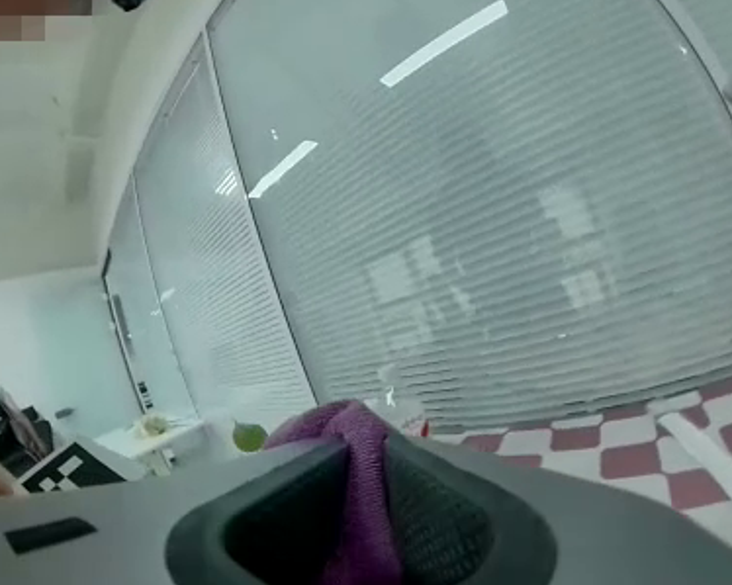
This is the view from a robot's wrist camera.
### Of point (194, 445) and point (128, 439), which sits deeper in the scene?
That would be point (194, 445).

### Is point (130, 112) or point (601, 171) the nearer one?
The nearer one is point (601, 171).

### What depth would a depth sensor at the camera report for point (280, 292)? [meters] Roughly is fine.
The camera is 0.88 meters from point (280, 292).

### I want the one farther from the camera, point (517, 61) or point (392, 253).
I'd go with point (392, 253).

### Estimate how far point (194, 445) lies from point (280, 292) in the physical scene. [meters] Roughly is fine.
About 1.59 meters, straight-line.

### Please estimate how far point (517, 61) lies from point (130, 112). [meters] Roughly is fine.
Just about 2.06 meters.

